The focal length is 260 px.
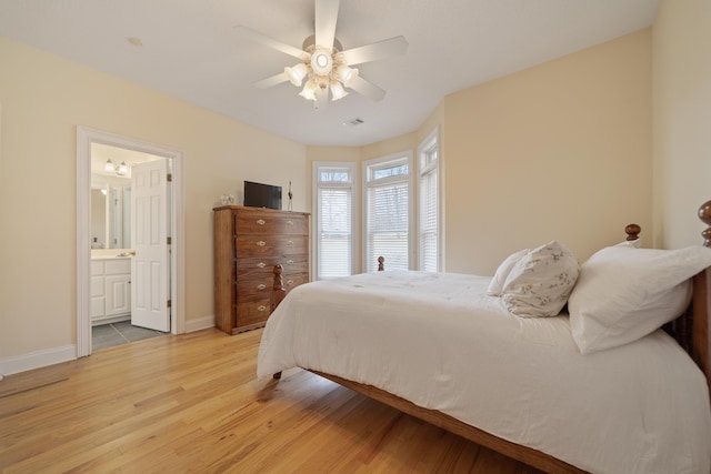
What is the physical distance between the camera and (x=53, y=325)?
231cm

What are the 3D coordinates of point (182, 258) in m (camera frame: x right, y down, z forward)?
(-2.02, 0.25, 3.11)

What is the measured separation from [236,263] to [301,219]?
42.5 inches

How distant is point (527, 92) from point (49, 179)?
4379 millimetres

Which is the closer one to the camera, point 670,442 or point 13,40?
point 670,442

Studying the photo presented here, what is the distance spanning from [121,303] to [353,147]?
4174mm

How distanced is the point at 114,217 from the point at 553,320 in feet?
18.7

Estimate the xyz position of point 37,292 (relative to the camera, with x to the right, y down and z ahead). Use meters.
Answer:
(-2.69, 0.47, 2.24)

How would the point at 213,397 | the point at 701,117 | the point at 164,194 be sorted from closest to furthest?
the point at 701,117 → the point at 213,397 → the point at 164,194

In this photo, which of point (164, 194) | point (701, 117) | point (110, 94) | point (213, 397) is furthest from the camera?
point (164, 194)

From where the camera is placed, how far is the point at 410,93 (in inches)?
116

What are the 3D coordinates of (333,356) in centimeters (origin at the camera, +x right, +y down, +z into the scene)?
(-13, 73, 161)

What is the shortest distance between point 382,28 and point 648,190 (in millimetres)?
2386

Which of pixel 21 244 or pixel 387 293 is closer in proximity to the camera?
pixel 387 293

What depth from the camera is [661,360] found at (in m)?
0.84

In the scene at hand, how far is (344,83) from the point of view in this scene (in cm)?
196

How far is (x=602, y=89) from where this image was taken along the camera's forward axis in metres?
2.17

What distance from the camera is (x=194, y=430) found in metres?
1.48

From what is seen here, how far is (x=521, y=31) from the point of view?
2049 mm

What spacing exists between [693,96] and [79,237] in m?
4.51

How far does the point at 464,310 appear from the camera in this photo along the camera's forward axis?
1250 millimetres

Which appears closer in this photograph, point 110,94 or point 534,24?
point 534,24

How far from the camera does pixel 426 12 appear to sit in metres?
1.88
